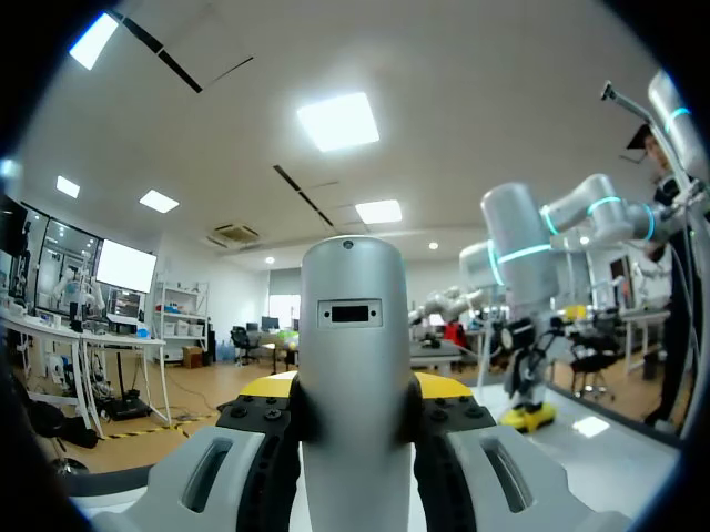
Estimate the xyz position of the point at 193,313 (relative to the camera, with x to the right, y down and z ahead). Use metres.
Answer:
(-3.451, 0.801, 3.927)

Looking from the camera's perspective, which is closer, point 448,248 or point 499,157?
point 499,157

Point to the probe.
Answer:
(354, 333)

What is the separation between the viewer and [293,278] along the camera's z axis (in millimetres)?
5830

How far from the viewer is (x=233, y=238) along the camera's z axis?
13.842ft

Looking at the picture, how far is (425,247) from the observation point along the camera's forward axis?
4.632 meters

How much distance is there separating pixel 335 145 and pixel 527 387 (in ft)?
7.401

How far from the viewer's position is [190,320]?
151.60 inches

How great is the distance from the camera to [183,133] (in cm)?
152.9

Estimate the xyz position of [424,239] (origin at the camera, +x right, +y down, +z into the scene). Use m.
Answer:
(1.202, -0.652, 4.305)

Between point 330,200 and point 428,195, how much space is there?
1.363 meters

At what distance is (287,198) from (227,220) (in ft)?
4.264

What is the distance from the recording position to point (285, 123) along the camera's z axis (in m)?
1.748

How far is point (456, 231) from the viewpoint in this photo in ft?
12.837

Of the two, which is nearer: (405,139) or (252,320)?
(405,139)

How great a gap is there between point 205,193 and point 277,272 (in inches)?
138.06

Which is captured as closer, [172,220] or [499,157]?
[499,157]

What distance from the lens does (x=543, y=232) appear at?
0.274m
